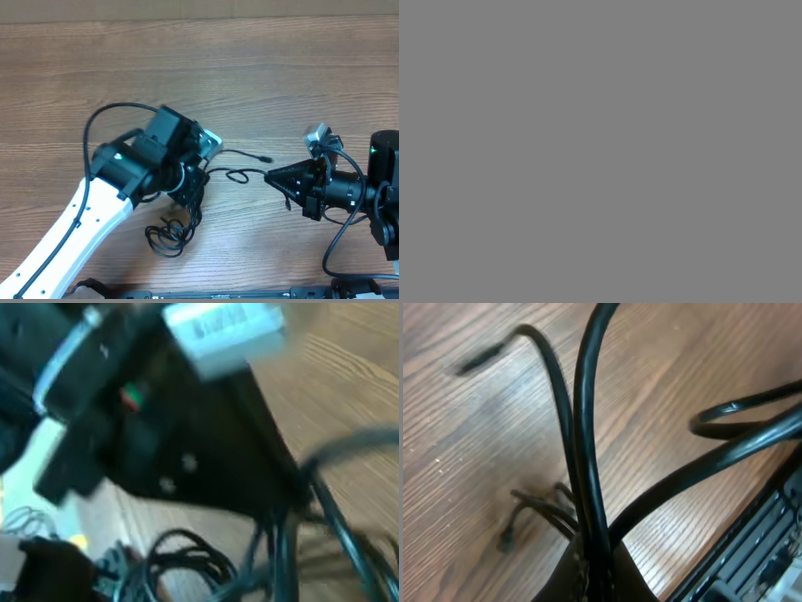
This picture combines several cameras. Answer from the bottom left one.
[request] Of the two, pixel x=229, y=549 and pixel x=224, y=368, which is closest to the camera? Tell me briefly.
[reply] Pixel x=224, y=368, it seems.
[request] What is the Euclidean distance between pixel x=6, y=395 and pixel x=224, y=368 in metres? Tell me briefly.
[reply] It's about 3.417m.
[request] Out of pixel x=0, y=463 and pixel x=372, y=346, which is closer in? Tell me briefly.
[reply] Pixel x=372, y=346 is closer to the camera.
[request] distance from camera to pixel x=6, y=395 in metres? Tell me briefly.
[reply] 3.361m from the camera.
